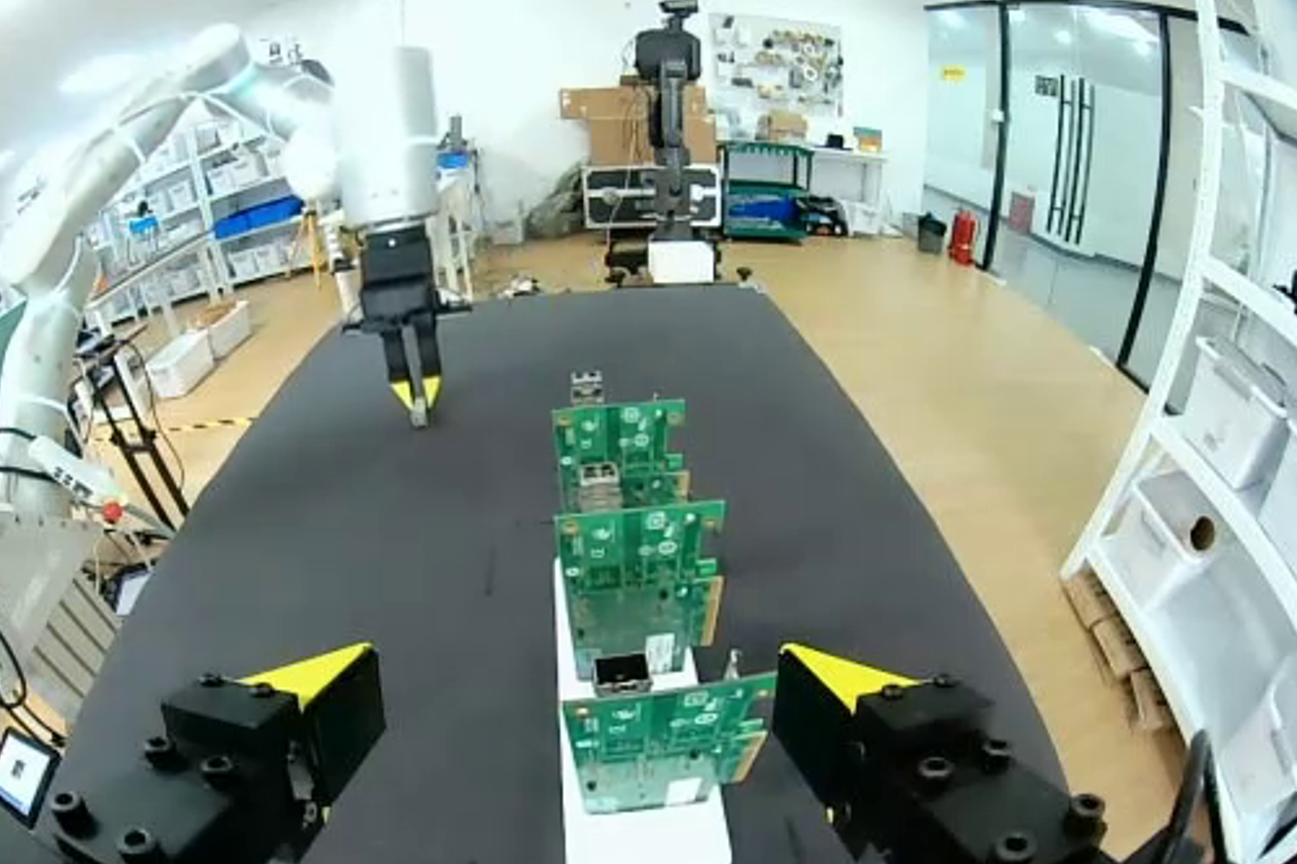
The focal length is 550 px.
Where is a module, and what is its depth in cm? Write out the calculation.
Pixel: (642, 585)
Edge pixels: (566, 598), (721, 583)
Apparent span = √((721 − 566)² + (598 − 583)²) = 156 px
Physical span ≈ 6.8 cm
Depth = focal length × physical span ÷ apparent span = 550 × 6.8 ÷ 156 = 24.0 cm
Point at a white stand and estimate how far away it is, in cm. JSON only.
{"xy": [675, 844], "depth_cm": 21.5}
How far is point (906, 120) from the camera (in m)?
3.453
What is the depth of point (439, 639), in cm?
33.0
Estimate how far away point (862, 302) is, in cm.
265.9
